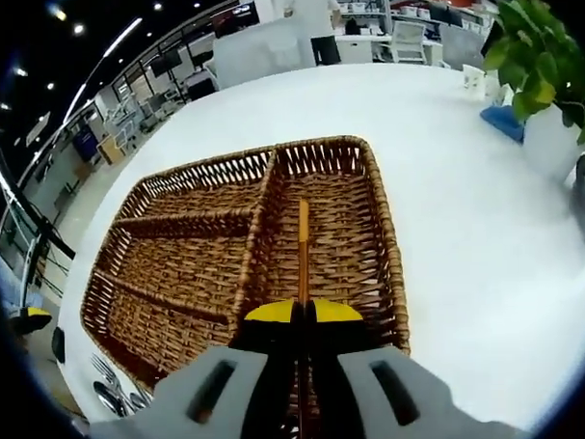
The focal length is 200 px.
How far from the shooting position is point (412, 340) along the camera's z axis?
0.11 meters

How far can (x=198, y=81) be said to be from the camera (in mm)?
2870

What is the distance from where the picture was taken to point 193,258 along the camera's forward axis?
0.20 m

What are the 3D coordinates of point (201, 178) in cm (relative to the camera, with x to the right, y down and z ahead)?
(-12.3, -5.3, 25.3)

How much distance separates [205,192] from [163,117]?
5160 mm

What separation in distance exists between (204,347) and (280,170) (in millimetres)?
193

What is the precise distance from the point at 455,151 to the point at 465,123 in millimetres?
128

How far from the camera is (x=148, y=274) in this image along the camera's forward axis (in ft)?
0.67

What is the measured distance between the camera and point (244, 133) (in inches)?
14.39

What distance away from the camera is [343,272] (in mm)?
157

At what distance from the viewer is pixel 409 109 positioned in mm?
301

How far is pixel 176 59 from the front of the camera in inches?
90.52

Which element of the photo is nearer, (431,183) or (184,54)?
(431,183)

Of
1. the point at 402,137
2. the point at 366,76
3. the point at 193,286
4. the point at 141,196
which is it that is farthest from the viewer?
the point at 366,76

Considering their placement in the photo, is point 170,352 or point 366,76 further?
point 366,76

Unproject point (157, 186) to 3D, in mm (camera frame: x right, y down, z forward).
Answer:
(-218, -49, 273)

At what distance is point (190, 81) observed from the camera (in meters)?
2.84

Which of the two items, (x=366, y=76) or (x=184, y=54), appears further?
(x=184, y=54)

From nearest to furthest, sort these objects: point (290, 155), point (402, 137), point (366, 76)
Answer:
point (290, 155)
point (402, 137)
point (366, 76)

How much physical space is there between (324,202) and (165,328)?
8.44 inches

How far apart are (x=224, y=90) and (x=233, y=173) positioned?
750 mm

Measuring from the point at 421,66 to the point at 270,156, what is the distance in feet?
2.63

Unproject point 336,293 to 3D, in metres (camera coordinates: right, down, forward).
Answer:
(0.034, 0.058, 0.148)
